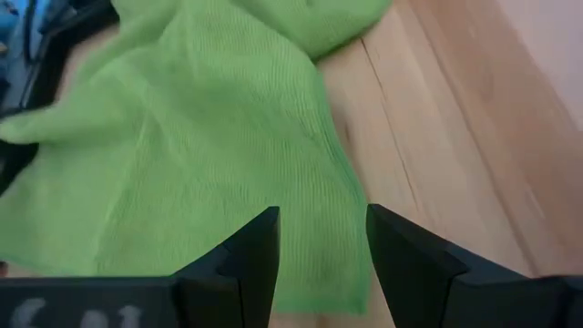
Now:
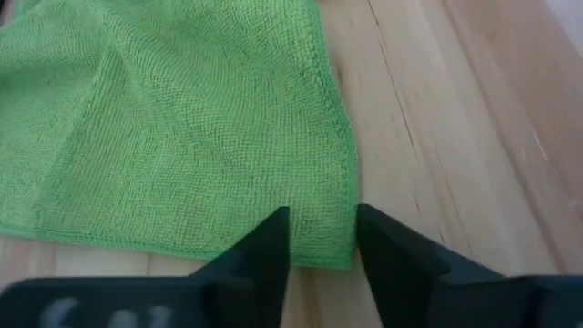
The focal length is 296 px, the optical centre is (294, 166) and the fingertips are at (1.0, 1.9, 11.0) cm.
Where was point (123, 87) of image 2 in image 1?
[162, 149]
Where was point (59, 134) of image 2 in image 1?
[111, 193]
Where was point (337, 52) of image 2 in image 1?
[345, 116]
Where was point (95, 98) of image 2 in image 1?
[139, 160]
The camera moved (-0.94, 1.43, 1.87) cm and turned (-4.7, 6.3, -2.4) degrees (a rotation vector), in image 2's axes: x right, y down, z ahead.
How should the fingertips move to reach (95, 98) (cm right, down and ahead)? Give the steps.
Same point in image 1: (139, 160)
Lens distortion: small
With the camera's turn undone = (139, 160) rotated by (4.7, -6.3, 2.4) degrees = (95, 127)
Shift in y = 127 - 98 = 29 px
Pixels from centre = 127 - 166 = -39 px
Depth = (focal length * move down - pixels from centre * move ahead) / shift = (296 * 1.43 - (-39) * 1.87) / 29 = (423.28 - (-72.93)) / 29 = 496.21 / 29 = 17.1 cm
Right of the camera = (x - centre x) * depth / focal length = (95 - 294) * 17.1 / 296 = -11.5 cm
Down from the camera = (y - centre y) * depth / focal length = (98 - 166) * 17.1 / 296 = -3.9 cm
From the fingertips = (right, down, depth) - fingertips = (-11.5, -3.9, 17.1) - (1.0, 1.9, 11.0) = (-12.5, -5.8, 6.1) cm
Between the fingers? no
